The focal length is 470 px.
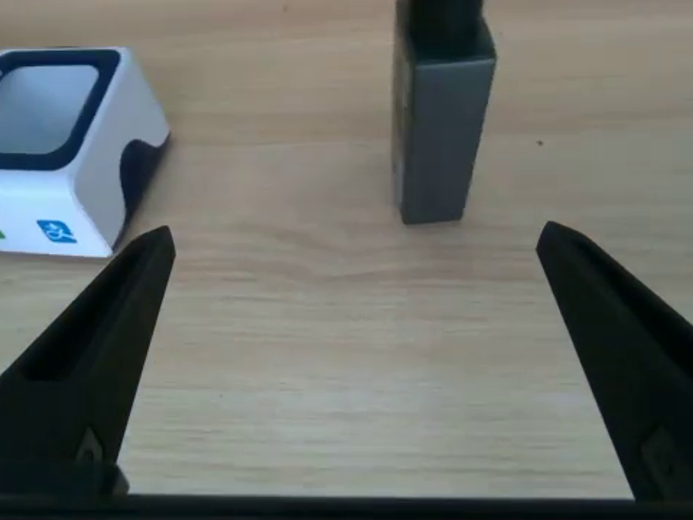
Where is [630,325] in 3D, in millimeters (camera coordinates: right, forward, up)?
(52, 89, -12)

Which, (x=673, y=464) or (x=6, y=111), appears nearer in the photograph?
(x=673, y=464)

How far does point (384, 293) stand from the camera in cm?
25.3

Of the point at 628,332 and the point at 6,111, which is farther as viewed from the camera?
the point at 6,111

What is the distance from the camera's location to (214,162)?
32.0 cm

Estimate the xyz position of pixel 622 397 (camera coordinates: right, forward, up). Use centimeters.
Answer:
(5.2, 9.1, -2.6)

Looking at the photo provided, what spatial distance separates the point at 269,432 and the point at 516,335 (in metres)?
0.13

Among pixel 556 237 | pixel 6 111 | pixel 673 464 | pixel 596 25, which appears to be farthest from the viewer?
pixel 596 25

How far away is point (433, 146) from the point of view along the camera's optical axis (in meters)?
0.23

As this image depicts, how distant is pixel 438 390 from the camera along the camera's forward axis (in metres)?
0.22

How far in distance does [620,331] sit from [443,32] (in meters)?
0.16

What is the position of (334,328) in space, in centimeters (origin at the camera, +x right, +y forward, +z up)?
(-0.6, 24.3, -3.5)

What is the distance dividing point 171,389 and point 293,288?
8.0 cm

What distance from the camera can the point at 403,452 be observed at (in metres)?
0.21

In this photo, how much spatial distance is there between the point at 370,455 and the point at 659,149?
26.2 centimetres

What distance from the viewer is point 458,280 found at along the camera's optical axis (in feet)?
0.84

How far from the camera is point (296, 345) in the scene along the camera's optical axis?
237 millimetres

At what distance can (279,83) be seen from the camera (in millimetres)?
373

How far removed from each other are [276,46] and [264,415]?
0.32 m

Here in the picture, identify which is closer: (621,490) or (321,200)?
(621,490)

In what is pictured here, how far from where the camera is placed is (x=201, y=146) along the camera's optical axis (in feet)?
1.08

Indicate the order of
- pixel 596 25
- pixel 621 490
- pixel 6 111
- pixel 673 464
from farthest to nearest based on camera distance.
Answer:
pixel 596 25, pixel 6 111, pixel 621 490, pixel 673 464

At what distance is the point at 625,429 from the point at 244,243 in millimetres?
221
